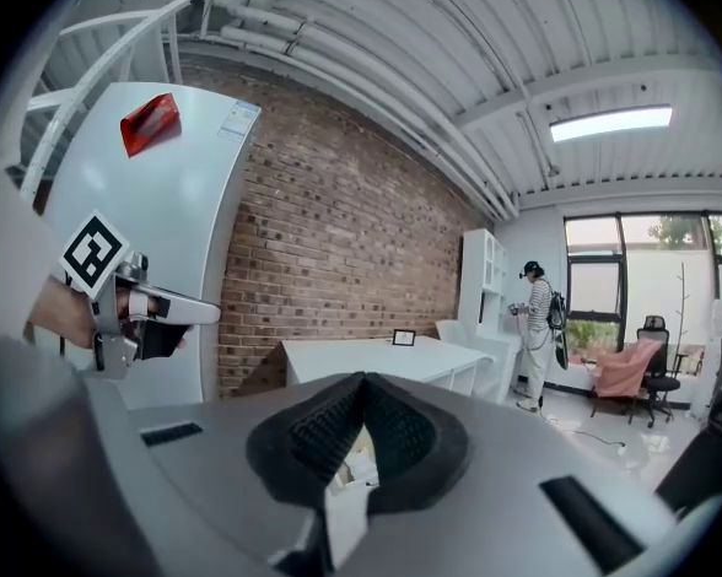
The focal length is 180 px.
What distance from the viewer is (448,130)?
1.156 meters

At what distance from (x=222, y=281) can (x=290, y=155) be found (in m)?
0.821

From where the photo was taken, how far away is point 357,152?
117.4cm

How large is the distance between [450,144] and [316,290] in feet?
5.847

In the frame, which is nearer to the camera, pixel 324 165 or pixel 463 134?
pixel 324 165

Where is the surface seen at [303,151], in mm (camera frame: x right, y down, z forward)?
(-365, -854, 972)

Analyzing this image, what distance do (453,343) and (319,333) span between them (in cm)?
120.4

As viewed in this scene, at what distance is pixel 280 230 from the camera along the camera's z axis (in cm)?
95.5

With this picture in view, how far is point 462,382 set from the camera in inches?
46.65

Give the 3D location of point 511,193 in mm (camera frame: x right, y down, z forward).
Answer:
(2387, -1505, 2225)

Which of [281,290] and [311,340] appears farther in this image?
[311,340]

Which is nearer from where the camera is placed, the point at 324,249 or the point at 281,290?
the point at 281,290

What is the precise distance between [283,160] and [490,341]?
2230 millimetres

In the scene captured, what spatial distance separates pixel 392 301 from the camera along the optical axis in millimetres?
1421

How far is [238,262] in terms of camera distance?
85.2cm

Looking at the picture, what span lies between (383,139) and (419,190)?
1.833 ft

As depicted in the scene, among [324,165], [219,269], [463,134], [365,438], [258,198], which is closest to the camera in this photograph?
[219,269]

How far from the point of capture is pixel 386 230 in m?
1.348

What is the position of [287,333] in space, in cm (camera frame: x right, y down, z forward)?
(-41.7, 25.7, 101.0)

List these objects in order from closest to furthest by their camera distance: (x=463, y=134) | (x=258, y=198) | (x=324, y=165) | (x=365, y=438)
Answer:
1. (x=365, y=438)
2. (x=258, y=198)
3. (x=324, y=165)
4. (x=463, y=134)

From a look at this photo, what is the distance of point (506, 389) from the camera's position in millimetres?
1586

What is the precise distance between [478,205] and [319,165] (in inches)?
92.96

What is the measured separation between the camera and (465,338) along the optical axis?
1686 mm
